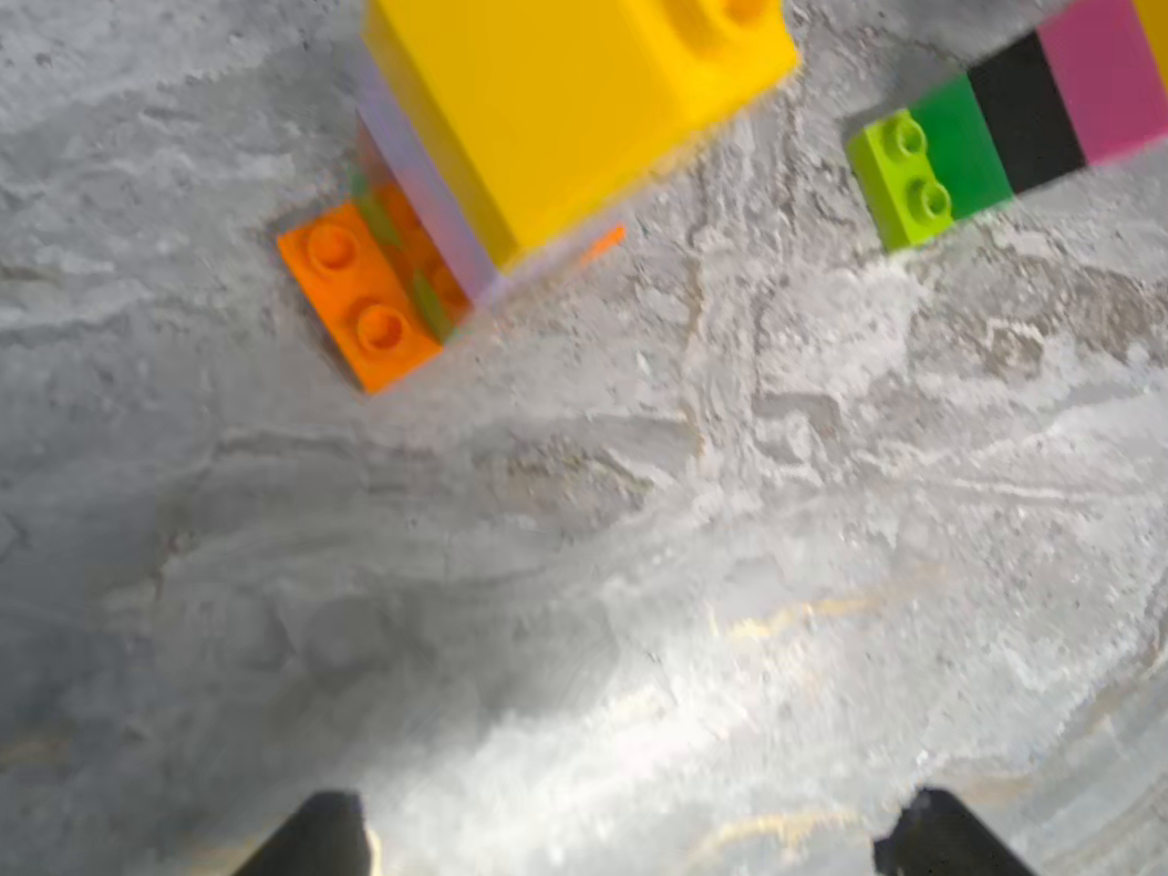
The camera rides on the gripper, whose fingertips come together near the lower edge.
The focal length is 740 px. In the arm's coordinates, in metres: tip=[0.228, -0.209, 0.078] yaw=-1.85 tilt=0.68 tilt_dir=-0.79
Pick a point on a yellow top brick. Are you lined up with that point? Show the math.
Yellow top brick: pixel (575, 13)
Where the gripper would land if lowered straight down: (519, 705)
Gap right in the image ≈ -0.017 m (as if seen from straight overhead; perspective puts the point's pixel right of the landing spot)
Gap up in the image ≈ 0.085 m
Image right, in the arm's axes = (cos(yaw), sin(yaw)) = (cos(-1.85), sin(-1.85)) = (-0.276, -0.961)
Image up, in the arm's axes = (-sin(yaw), cos(yaw)) = (0.961, -0.276)
Move = gap right × image right + gap up × image up = -0.017 × (-0.276, -0.961) + 0.085 × (0.961, -0.276) = (0.086, -0.007) m
Target = tip + move = (0.228, -0.209) + (0.086, -0.007) = (0.314, -0.216) m
Distance to move = √(0.086² + (-0.007)²) = 0.086 m
Lined up (within 0.02 m)? 0.086 ≥ 0.02, so no
